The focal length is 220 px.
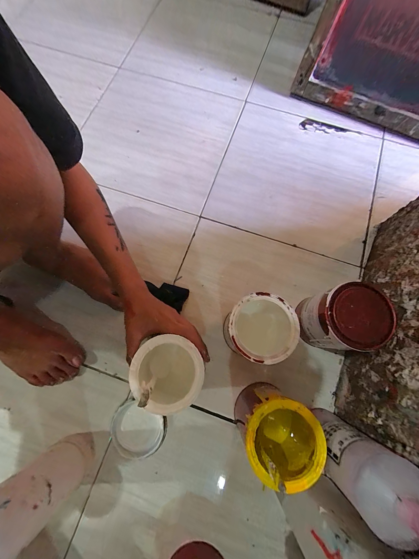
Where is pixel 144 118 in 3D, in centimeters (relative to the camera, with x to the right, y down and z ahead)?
(-18.2, -45.4, 62.6)

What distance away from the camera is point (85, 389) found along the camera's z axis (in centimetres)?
44.4

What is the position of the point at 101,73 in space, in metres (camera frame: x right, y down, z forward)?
(-0.320, -0.609, 0.657)

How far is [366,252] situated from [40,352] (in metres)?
0.734

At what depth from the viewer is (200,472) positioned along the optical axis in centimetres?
40.8

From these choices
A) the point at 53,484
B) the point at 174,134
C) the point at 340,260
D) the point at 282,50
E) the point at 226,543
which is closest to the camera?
the point at 53,484

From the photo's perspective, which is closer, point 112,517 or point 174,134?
point 112,517

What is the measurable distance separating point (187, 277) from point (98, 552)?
508mm

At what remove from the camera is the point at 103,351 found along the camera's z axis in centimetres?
46.4

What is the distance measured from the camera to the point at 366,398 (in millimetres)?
362

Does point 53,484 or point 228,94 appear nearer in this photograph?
point 53,484

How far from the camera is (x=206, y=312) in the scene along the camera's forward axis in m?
0.485

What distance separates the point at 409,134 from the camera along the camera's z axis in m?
0.591

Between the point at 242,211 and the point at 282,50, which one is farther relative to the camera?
the point at 282,50

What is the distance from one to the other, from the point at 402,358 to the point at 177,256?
44.2 centimetres

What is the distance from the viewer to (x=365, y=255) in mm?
522

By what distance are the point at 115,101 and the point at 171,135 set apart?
0.669ft

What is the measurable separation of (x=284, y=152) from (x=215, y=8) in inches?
21.34

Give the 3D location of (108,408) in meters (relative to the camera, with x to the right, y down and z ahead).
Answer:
(-0.198, 0.253, 0.435)

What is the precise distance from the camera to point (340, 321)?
350 mm

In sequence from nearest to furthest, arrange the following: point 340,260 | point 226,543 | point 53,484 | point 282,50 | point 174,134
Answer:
1. point 53,484
2. point 226,543
3. point 340,260
4. point 174,134
5. point 282,50

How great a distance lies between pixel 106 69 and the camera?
2.175 feet

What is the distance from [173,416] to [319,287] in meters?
0.412
